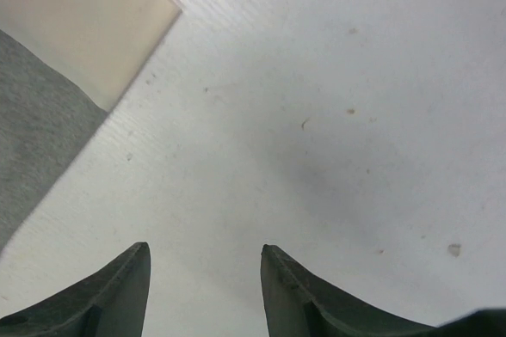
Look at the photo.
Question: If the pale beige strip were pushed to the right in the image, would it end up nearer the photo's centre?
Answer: yes

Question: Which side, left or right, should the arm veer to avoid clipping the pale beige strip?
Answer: right

